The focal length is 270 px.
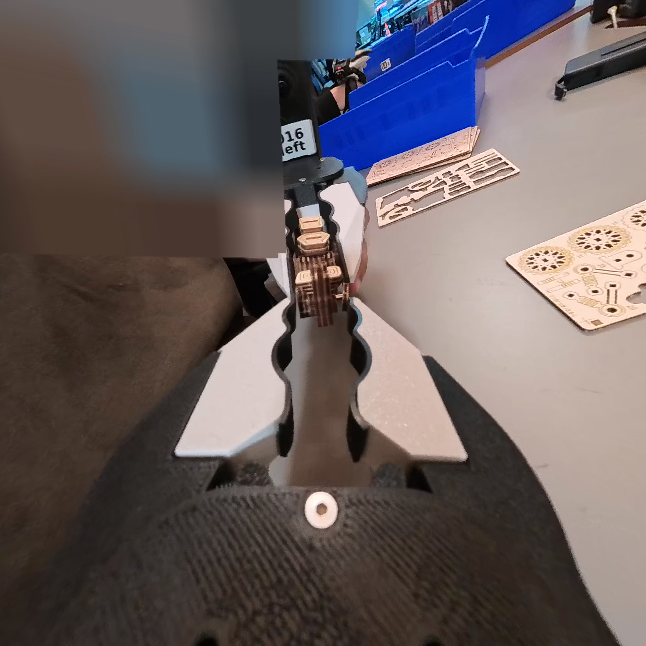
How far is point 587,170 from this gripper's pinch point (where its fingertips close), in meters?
0.31

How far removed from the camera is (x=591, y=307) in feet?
0.58

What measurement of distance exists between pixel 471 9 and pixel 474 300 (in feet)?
2.52

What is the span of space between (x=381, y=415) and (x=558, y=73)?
659 millimetres

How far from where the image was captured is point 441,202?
1.115 ft

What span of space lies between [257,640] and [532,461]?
6.34 inches

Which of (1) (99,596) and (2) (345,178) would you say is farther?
(2) (345,178)

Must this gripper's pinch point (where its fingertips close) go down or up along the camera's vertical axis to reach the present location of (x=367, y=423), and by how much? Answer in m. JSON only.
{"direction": "down", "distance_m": 0.040}

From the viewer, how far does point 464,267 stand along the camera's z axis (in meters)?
0.25

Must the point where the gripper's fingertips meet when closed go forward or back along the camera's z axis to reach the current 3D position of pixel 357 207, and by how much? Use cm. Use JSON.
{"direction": "forward", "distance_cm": 3.2}

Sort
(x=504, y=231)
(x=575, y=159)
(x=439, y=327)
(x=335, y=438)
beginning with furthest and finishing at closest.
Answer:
(x=575, y=159)
(x=504, y=231)
(x=439, y=327)
(x=335, y=438)

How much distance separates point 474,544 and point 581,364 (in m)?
0.17

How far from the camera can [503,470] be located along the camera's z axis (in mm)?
60

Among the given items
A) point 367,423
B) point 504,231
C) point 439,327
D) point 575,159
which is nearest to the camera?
point 367,423

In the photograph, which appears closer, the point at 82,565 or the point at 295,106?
the point at 82,565

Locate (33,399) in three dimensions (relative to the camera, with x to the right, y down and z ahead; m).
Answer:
(-0.153, 0.040, 0.143)

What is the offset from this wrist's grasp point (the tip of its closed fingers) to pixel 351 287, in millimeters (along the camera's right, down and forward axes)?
(23, -14, 67)

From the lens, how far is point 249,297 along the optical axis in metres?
0.42

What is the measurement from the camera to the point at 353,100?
62.8cm

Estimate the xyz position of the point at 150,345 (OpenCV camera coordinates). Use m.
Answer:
(-0.126, 0.016, 0.198)

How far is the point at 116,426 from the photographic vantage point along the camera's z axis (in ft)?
0.55

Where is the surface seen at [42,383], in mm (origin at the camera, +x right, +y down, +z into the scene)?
(-154, 33, 148)

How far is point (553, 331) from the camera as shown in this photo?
180 mm

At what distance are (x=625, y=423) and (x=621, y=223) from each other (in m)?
0.17

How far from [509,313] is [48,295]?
0.31m

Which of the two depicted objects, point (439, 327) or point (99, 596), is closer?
point (99, 596)

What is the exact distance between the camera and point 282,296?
377 millimetres
